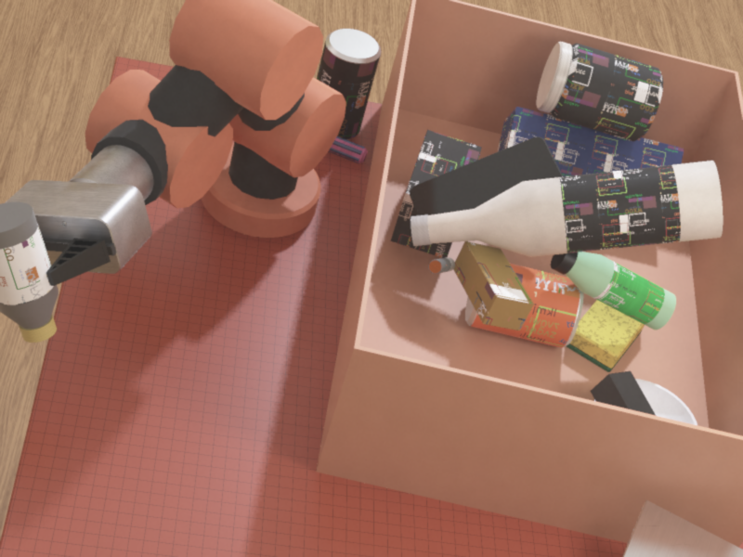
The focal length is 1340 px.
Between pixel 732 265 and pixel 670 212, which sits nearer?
pixel 670 212

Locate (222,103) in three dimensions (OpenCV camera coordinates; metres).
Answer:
(-0.142, -0.167, 1.272)

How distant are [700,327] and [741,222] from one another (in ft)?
0.428

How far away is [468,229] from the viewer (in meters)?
1.329

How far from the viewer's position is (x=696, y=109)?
5.358 ft

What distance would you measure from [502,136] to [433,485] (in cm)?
53.2

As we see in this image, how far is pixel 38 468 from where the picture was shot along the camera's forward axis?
1176mm

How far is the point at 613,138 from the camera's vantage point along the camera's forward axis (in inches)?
61.75

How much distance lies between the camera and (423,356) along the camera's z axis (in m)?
1.376

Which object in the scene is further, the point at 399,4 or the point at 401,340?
the point at 399,4

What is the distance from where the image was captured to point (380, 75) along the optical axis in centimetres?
301.3

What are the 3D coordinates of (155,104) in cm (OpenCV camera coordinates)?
(-20.9, -16.8, 129.3)

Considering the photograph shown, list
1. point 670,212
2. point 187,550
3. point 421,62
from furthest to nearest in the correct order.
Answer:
point 421,62
point 670,212
point 187,550

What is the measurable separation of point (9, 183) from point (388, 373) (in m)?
1.536

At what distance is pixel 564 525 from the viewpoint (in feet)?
4.115

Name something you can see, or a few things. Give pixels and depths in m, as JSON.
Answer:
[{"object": "jar", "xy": [600, 90], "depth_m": 1.496}, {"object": "bottle", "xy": [589, 212], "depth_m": 1.291}]

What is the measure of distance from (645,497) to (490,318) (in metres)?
0.220

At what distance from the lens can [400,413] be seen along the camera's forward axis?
1175mm
